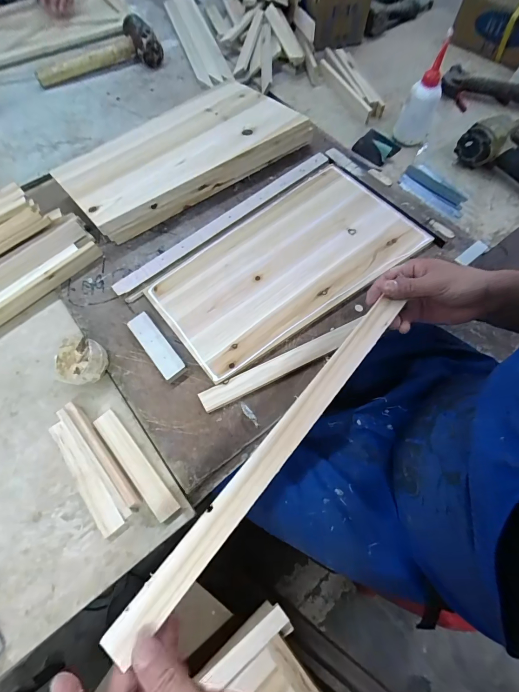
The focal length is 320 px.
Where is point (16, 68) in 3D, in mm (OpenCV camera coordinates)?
(-561, -641, 742)

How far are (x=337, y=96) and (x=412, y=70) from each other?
233 mm

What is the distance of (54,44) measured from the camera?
0.789m

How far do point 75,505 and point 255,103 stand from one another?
730 millimetres

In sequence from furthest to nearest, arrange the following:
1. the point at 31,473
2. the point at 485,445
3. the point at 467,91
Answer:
the point at 467,91, the point at 31,473, the point at 485,445

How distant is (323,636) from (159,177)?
1140mm

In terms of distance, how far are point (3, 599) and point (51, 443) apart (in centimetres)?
16.4

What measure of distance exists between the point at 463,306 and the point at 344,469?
287mm

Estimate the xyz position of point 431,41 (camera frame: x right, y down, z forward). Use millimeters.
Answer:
(416, -734, 776)

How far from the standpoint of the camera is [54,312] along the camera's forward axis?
0.494m

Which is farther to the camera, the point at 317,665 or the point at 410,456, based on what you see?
the point at 317,665

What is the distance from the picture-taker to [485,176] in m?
0.605

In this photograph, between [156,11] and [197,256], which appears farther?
[156,11]

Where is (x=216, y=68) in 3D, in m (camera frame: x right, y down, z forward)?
(-0.109, -0.695, 0.806)

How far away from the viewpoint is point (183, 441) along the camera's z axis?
0.412 m

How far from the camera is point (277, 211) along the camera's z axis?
555mm

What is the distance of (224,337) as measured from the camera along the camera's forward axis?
1.506 ft

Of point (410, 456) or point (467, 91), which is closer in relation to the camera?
point (410, 456)

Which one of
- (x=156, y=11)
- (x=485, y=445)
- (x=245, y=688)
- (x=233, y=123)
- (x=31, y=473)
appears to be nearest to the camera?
(x=485, y=445)

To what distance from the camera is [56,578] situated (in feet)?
1.177

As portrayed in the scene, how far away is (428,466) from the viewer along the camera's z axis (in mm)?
398

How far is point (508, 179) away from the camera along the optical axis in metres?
0.605

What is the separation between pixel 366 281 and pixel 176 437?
35.6 cm
